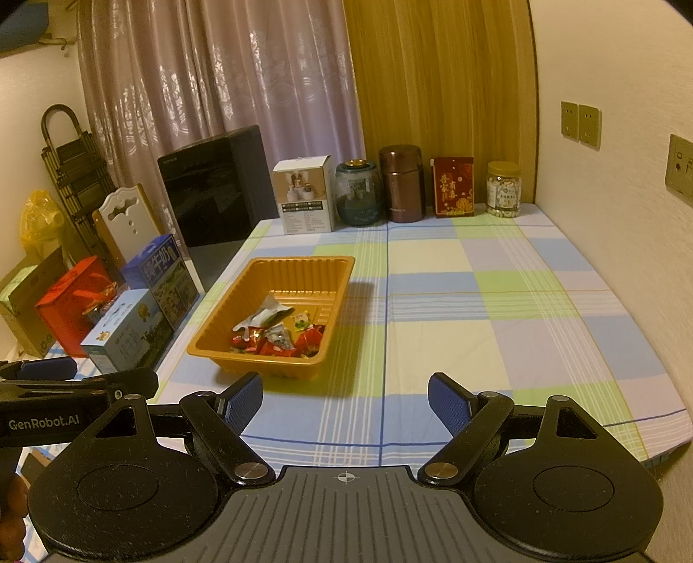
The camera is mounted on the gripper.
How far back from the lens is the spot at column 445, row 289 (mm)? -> ~583 mm
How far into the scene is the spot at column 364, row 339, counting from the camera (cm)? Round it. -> ~51 cm
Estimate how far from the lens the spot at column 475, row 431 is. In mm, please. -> ~70 mm
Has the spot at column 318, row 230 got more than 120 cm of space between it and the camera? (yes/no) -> No
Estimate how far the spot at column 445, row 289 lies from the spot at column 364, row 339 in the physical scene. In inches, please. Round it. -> ~7 in
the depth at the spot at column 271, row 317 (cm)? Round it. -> ~56 cm
